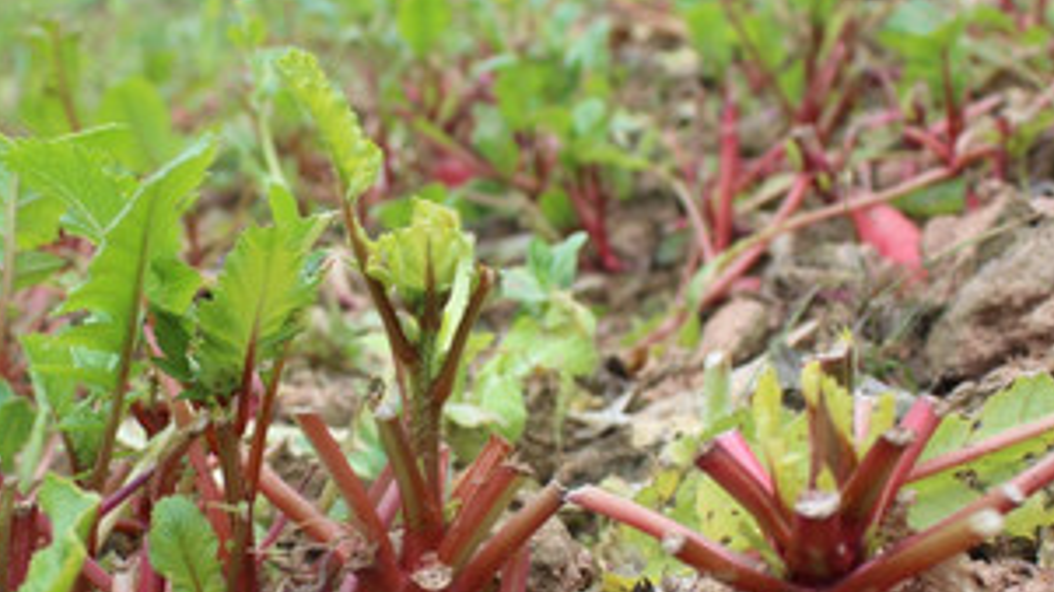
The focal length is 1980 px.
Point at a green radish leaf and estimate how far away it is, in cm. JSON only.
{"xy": [120, 303], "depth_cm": 68.3}
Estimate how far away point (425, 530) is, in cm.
68.0
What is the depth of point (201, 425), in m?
0.707
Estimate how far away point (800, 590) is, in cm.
62.7
